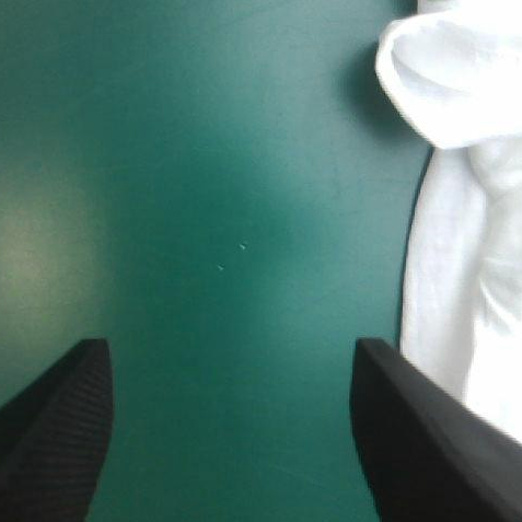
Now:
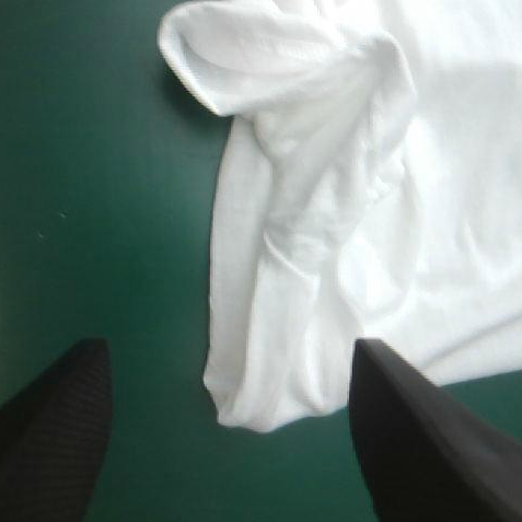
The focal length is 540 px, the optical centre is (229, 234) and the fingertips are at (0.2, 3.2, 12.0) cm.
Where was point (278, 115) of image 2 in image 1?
[506, 142]
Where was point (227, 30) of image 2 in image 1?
[459, 45]
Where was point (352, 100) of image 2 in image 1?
out of view
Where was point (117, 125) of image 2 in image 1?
[302, 146]
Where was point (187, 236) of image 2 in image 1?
[377, 274]
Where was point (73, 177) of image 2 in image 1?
[253, 205]
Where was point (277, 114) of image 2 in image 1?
[505, 141]
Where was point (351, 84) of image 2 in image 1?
out of view
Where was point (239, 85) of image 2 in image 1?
[461, 110]
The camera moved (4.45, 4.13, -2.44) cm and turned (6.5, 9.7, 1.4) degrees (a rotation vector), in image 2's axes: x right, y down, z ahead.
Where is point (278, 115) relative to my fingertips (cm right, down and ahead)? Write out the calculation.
In image 1: (506, 142)
Lens distortion: small
Without the rotation = (506, 142) rotated by (-6.5, -9.7, -1.4) degrees = (395, 203)
Disparity in x = 395 − 278 = 117 px
Pixels from centre = 395 − 229 = 166 px
Depth = (focal length × move right − pixels from centre × move ahead) ÷ disparity = (540 × 4.45 − 166 × (-2.44)) ÷ 117 = (2403 − (-405.04)) ÷ 117 = 2808.04 ÷ 117 = 24.0 cm
Right of the camera = (x − centre x) × depth ÷ focal length = (278 − 229) × 24.0 ÷ 540 = 2.2 cm
Down from the camera = (y − centre y) × depth ÷ focal length = (115 − 234) × 24.0 ÷ 540 = -5.3 cm
From the fingertips = (right, down, depth) − fingertips = (2.2, -5.3, 24.0) − (0.2, 3.2, 12.0) = (2.0, -8.5, 12.0) cm
If I closed now, would that point be between the fingertips? no
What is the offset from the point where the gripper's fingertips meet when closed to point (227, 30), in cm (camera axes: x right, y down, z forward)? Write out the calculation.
In image 1: (459, 45)
Lens distortion: small
Without the rotation = (459, 45) rotated by (-6.5, -9.7, -1.4) degrees = (348, 116)
Disparity in x = 348 − 227 = 121 px
Pixels from centre = 348 − 229 = 119 px
Depth = (focal length × move right − pixels from centre × move ahead) ÷ disparity = (540 × 4.45 − 119 × (-2.44)) ÷ 121 = (2403 − (-290.36)) ÷ 121 = 2693.36 ÷ 121 = 22.3 cm
Right of the camera = (x − centre x) × depth ÷ focal length = (227 − 229) × 22.3 ÷ 540 = -0.1 cm
Down from the camera = (y − centre y) × depth ÷ focal length = (30 − 234) × 22.3 ÷ 540 = -8.4 cm
From the fingertips = (right, down, depth) − fingertips = (-0.1, -8.4, 22.3) − (0.2, 3.2, 12.0) = (-0.3, -11.6, 10.3) cm
If I closed now, would that point be between the fingertips? no
